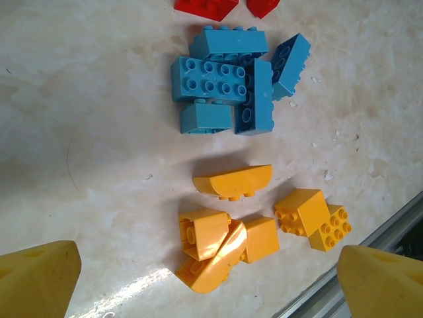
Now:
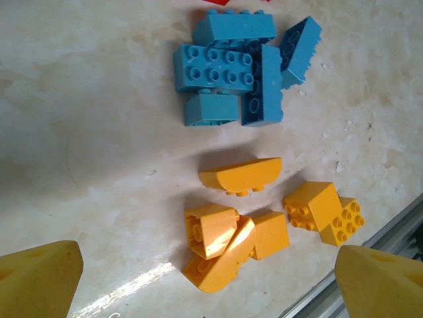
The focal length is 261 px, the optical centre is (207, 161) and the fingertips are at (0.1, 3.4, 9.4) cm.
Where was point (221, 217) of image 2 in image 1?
[213, 220]
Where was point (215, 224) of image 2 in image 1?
[207, 227]
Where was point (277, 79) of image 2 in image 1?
[269, 91]
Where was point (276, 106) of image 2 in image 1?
[267, 116]
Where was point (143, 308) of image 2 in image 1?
[136, 308]
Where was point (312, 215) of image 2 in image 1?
[301, 221]
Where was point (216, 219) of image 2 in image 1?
[209, 222]
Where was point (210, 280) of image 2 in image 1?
[202, 281]
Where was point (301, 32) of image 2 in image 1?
[292, 47]
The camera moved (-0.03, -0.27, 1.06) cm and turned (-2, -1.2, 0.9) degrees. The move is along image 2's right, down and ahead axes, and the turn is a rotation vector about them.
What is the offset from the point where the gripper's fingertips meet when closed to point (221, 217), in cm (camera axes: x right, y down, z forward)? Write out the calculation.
Same point in image 1: (213, 220)
Lens distortion: small
Without the rotation = (213, 220) rotated by (2, 1.2, -0.9) degrees = (219, 210)
Shift in y = 210 − 217 = -7 px, too small to triangulate
Estimated depth ≈ 18.8 cm
Right of the camera = (x − centre x) × depth / focal length = (221 − 207) × 18.8 / 261 = 1.0 cm
Down from the camera = (y − centre y) × depth / focal length = (217 − 161) × 18.8 / 261 = 4.0 cm
From the fingertips = (right, down, depth) − fingertips = (1.0, 4.0, 18.8) − (0.1, 3.4, 9.4) = (0.9, 0.6, 9.4) cm
If I closed now, would that point be between the fingertips? no
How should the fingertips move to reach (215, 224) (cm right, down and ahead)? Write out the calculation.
Same point in image 1: (207, 227)
Lens distortion: small
Without the rotation = (207, 227) rotated by (2, 1.2, -0.9) degrees = (213, 217)
Shift in y = 217 − 224 = -7 px, too small to triangulate
Estimated depth ≈ 18.6 cm
Right of the camera = (x − centre x) × depth / focal length = (215 − 207) × 18.6 / 261 = 0.6 cm
Down from the camera = (y − centre y) × depth / focal length = (224 − 161) × 18.6 / 261 = 4.5 cm
From the fingertips = (right, down, depth) − fingertips = (0.6, 4.5, 18.6) − (0.1, 3.4, 9.4) = (0.5, 1.1, 9.2) cm
If I closed now, would that point be between the fingertips? no
